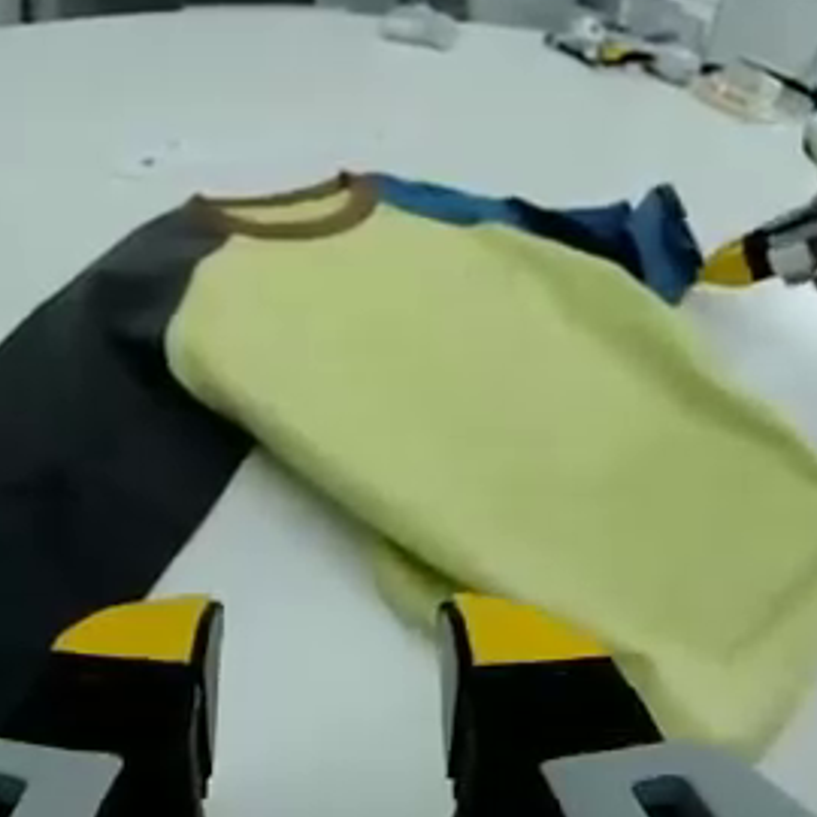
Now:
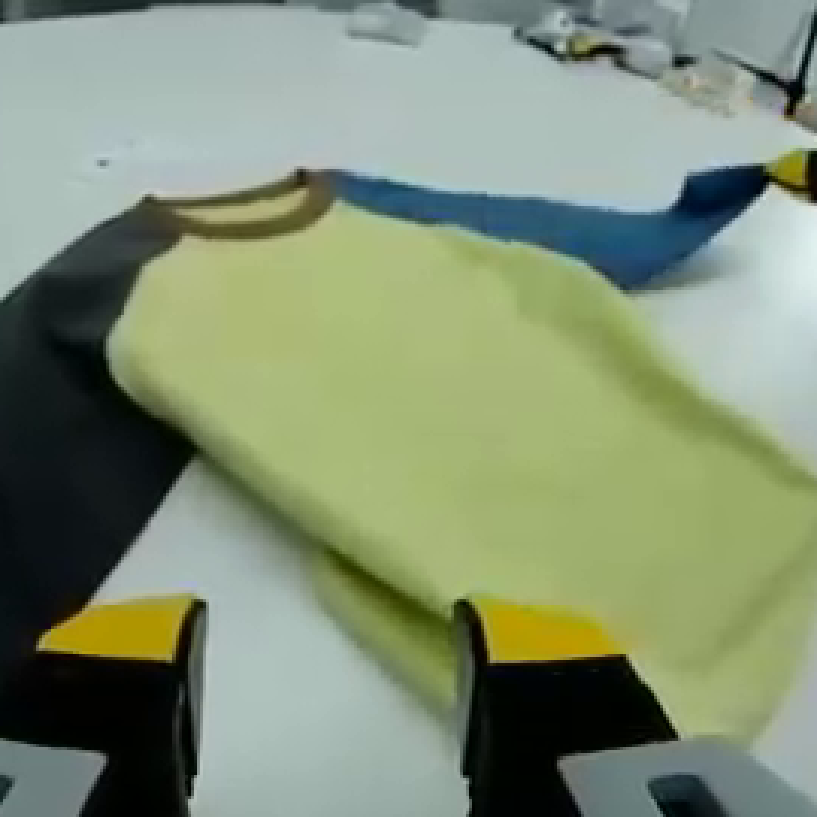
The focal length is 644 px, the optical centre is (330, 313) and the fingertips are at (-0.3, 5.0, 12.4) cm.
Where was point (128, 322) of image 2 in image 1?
[184, 318]
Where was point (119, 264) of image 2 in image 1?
[172, 262]
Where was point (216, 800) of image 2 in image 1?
[262, 794]
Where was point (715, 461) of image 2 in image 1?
[749, 462]
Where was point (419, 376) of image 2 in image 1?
[465, 376]
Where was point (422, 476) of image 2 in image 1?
[472, 472]
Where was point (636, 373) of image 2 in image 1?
[676, 377]
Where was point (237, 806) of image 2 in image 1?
[285, 799]
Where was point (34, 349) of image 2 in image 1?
[95, 344]
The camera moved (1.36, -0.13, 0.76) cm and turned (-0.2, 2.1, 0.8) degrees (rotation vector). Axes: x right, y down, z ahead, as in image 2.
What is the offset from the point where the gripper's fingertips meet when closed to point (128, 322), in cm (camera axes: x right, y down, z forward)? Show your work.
In image 1: (184, 318)
Lens distortion: too large to triangulate
Depth by eye ≈ 28.4 cm
Right of the camera ≈ -9.2 cm
Down from the camera ≈ 0.4 cm
Offset = (right, down, depth) − fingertips = (-9.2, 0.4, 28.4) − (-0.3, 5.0, 12.4) = (-8.9, -4.6, 16.0) cm
Would the fingertips close on that exact spot? no
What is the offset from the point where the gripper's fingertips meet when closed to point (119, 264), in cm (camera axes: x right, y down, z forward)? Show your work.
In image 1: (172, 262)
Lens distortion: too large to triangulate
Depth by eye ≈ 32.8 cm
Right of the camera ≈ -11.2 cm
Down from the camera ≈ -2.6 cm
Offset = (right, down, depth) − fingertips = (-11.2, -2.6, 32.8) − (-0.3, 5.0, 12.4) = (-10.9, -7.6, 20.4) cm
Would the fingertips close on that exact spot? no
